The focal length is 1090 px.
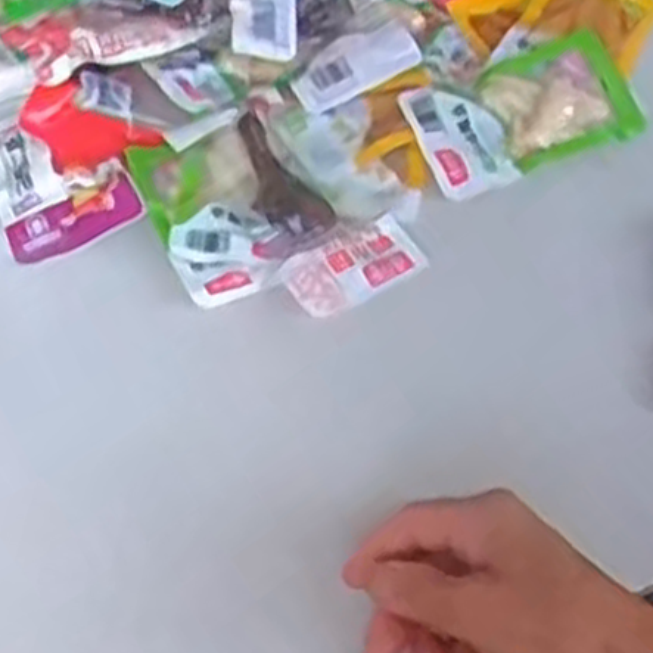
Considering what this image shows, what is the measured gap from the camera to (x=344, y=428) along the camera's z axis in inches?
22.41

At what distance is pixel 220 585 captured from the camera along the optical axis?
50.0 cm

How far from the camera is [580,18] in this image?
724 millimetres

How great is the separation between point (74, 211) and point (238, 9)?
0.537ft

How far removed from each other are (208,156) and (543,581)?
35.3 cm

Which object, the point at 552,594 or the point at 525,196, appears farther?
the point at 525,196

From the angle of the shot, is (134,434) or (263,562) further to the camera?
(134,434)

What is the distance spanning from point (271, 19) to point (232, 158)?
0.10 meters

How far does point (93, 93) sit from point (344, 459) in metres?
0.29

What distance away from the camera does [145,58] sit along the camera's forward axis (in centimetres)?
69.4

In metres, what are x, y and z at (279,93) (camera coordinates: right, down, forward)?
(-0.029, -0.143, 0.677)

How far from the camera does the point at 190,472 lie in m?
0.54

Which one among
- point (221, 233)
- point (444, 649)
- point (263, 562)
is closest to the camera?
point (444, 649)

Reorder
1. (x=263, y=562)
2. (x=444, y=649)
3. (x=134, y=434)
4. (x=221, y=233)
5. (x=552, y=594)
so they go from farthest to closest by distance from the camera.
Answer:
1. (x=221, y=233)
2. (x=134, y=434)
3. (x=263, y=562)
4. (x=444, y=649)
5. (x=552, y=594)

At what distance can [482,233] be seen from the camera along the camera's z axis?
61.6 cm

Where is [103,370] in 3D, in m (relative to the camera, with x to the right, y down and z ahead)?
(-0.119, 0.024, 0.583)

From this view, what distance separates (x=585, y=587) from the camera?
40.8 centimetres

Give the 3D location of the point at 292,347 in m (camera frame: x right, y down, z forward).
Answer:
(-0.018, 0.011, 0.581)

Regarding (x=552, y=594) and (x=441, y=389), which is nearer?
(x=552, y=594)

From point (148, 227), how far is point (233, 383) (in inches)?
4.69

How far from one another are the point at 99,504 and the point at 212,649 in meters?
0.10

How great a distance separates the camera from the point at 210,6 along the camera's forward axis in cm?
67.9

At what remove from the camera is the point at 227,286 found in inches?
23.79
